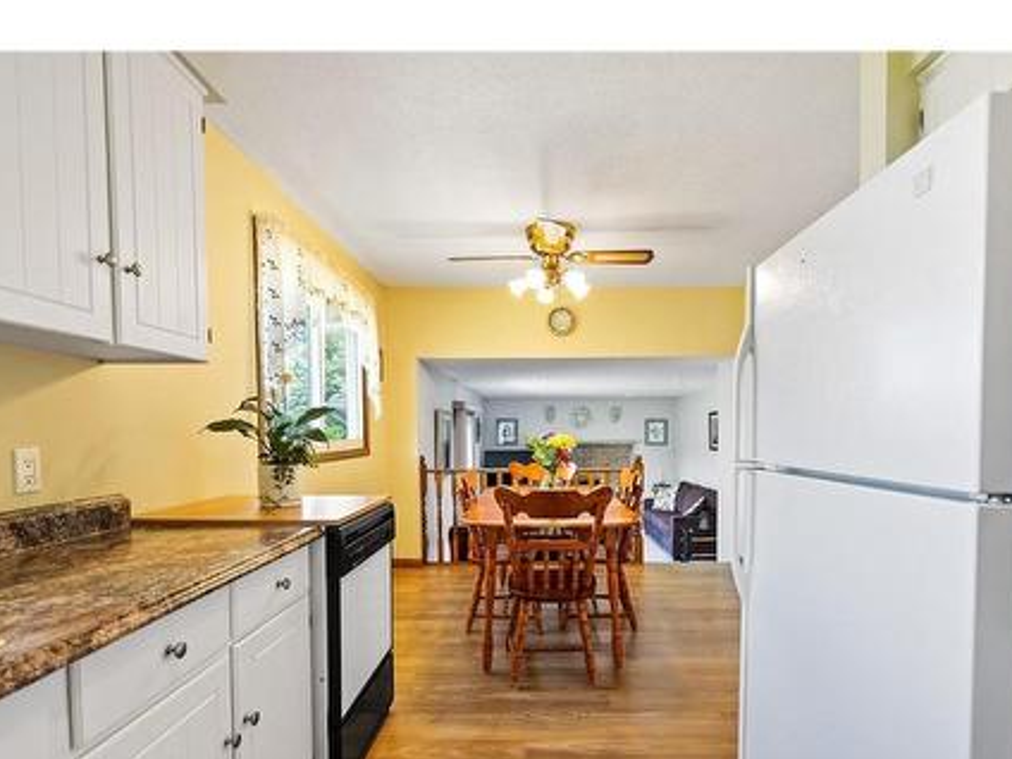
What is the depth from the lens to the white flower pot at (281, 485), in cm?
217.2
